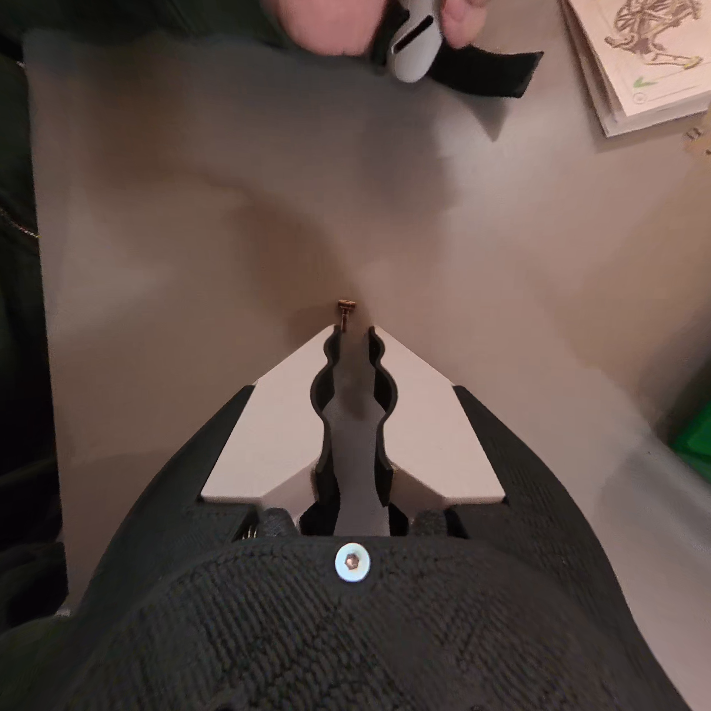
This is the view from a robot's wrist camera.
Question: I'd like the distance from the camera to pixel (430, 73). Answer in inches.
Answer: roughly 6.3 in

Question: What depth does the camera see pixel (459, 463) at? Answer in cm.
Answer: roughly 7.1 cm

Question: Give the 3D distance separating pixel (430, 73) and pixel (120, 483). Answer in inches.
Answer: roughly 10.6 in

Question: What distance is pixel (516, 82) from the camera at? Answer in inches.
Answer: roughly 5.8 in

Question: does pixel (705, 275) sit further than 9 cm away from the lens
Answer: yes

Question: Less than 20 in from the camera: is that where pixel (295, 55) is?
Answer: yes

